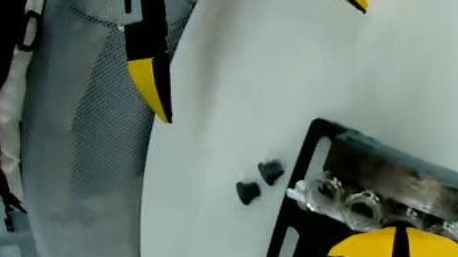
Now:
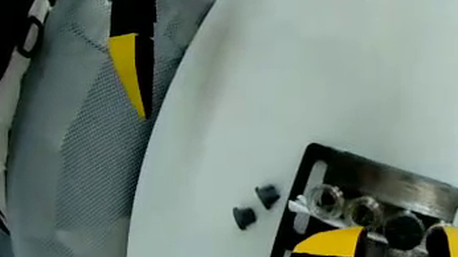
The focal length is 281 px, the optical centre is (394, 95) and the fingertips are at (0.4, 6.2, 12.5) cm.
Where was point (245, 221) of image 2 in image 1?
[248, 196]
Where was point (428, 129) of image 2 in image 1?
[443, 111]
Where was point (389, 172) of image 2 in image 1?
[394, 166]
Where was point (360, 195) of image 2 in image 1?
[361, 189]
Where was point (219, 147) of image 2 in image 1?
[223, 120]
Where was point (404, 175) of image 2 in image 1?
[410, 170]
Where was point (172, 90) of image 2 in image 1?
[178, 58]
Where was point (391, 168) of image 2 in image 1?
[398, 159]
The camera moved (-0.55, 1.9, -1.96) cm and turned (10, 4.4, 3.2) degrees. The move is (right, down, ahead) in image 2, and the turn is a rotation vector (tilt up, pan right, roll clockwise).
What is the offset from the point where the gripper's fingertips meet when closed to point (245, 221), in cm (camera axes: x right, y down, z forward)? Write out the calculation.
Same point in image 1: (248, 196)
Lens distortion: large, but it has little effect on this depth
With the camera's turn undone = (248, 196) rotated by (-10, -4.4, -3.2) degrees = (213, 272)
Disparity in y = 272 − 221 = 51 px
Pixels from centre = 272 − 95 = 177 px
Depth = (focal length × move down − pixels from centre × move ahead) ÷ disparity = (281 × 1.9 − 177 × (-1.96)) ÷ 51 = (533.9 − (-346.92)) ÷ 51 = 880.82 ÷ 51 = 17.3 cm
Right of the camera ≈ -11.2 cm
Down from the camera ≈ 9.3 cm
From the fingertips = (right, down, depth) − fingertips = (-11.2, 9.3, 17.3) − (0.4, 6.2, 12.5) = (-11.6, 3.1, 4.8) cm
Between the fingers? no
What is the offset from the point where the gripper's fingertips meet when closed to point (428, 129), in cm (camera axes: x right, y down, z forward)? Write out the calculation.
Same point in image 1: (443, 111)
Lens distortion: small
With the camera's turn undone = (443, 111) rotated by (-10, -4.4, -3.2) degrees = (424, 159)
Disparity in y = 159 − 129 = 30 px
Pixels from centre = 159 − 95 = 64 px
Depth = (focal length × move down − pixels from centre × move ahead) ÷ disparity = (281 × 1.9 − 64 × (-1.96)) ÷ 30 = (533.9 − (-125.44)) ÷ 30 = 659.34 ÷ 30 = 22.0 cm
Right of the camera = (x − centre x) × depth ÷ focal length = (428 − 394) × 22.0 ÷ 281 = 2.7 cm
Down from the camera = (y − centre y) × depth ÷ focal length = (129 − 95) × 22.0 ÷ 281 = 2.7 cm
From the fingertips = (right, down, depth) − fingertips = (2.7, 2.7, 22.0) − (0.4, 6.2, 12.5) = (2.3, -3.5, 9.5) cm
Between the fingers? no
